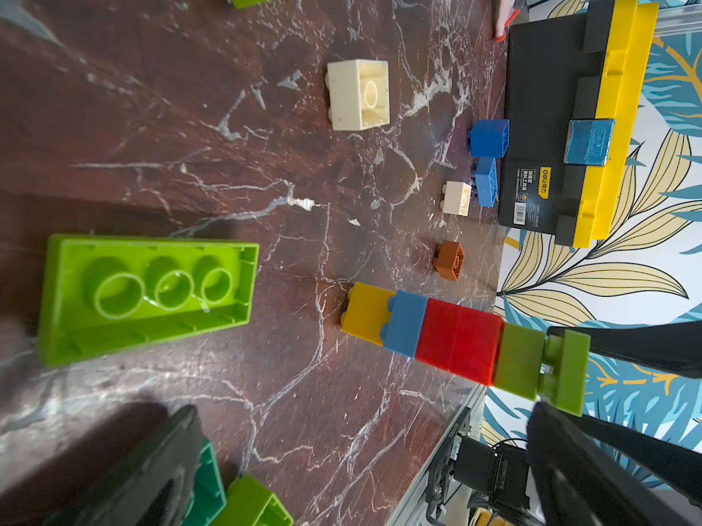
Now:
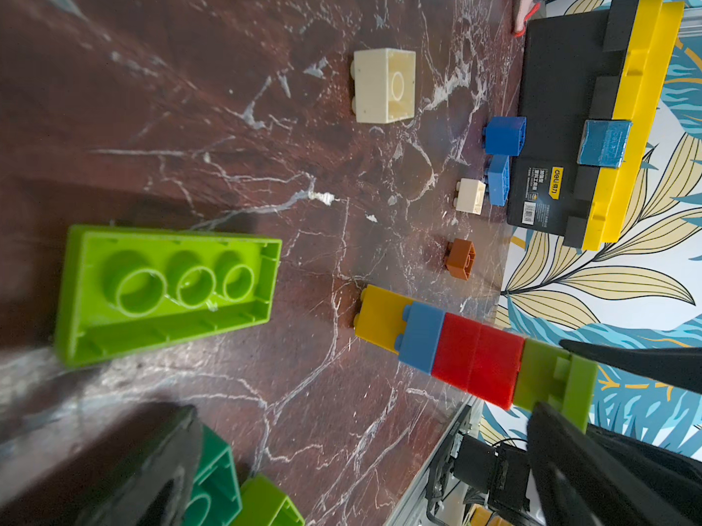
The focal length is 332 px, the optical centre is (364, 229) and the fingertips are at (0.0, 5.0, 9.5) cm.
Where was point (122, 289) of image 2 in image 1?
[100, 293]
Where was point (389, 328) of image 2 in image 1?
[374, 319]
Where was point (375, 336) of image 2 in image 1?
[361, 330]
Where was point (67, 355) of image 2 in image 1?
[48, 355]
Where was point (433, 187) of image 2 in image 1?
[417, 191]
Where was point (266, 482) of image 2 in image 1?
[254, 482]
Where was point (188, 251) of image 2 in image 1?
[166, 257]
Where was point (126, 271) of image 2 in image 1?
[104, 276]
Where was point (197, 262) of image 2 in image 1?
[175, 266]
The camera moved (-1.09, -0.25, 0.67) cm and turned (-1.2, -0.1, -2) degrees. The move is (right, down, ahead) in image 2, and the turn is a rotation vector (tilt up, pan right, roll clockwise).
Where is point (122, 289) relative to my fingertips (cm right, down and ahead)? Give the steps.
In image 1: (100, 293)
Lens distortion: small
Corrected for the turn = (100, 293) rotated by (1.2, 0.1, 2) degrees = (100, 277)
Parallax in x = 100 - 122 = -22 px
Pixels from centre = 100 - 364 = -264 px
Depth = (focal length * move right - pixels from centre * move ahead) / parallax = (332 * (-1.09) - (-264) * 0.67) / (-22) = (-361.88 - (-176.88)) / (-22) = -185 / (-22) = 8.4 cm
Right of the camera = (x - centre x) * depth / focal length = (122 - 364) * 8.4 / 332 = -6.1 cm
Down from the camera = (y - centre y) * depth / focal length = (289 - 229) * 8.4 / 332 = 1.5 cm
Offset = (right, down, depth) - fingertips = (-6.1, 1.5, 8.4) - (0.0, 5.0, 9.5) = (-6.1, -3.5, -1.1) cm
Between the fingers? no
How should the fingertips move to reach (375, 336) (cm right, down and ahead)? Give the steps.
In image 1: (361, 330)
Lens distortion: small
Corrected for the turn = (361, 330) rotated by (1.2, 0.1, 2) degrees = (358, 322)
Parallax in x = 358 - 375 = -17 px
Pixels from centre = 358 - 364 = -6 px
Depth = (focal length * move right - pixels from centre * move ahead) / parallax = (332 * (-1.09) - (-6) * 0.67) / (-17) = (-361.88 - (-4.02)) / (-17) = -357.86 / (-17) = 21.1 cm
Right of the camera: about 0.7 cm
Down from the camera: about 6.4 cm
Offset = (right, down, depth) - fingertips = (0.7, 6.4, 21.1) - (0.0, 5.0, 9.5) = (0.7, 1.4, 11.6) cm
Between the fingers? no
